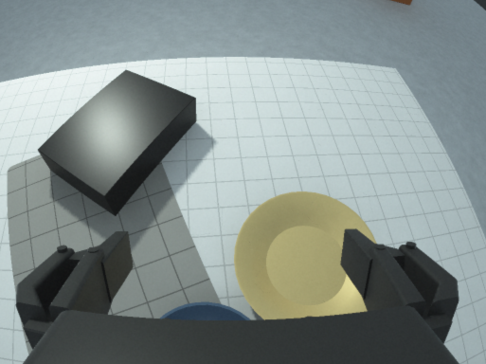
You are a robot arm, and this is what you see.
the box at 118,139 distance from lens: 361 mm
the plate at 298,257 distance from viewpoint: 350 mm
pixel 400,97 depth (from camera): 550 mm
3D distance between the box at 118,139 and the plate at 298,257: 261 mm
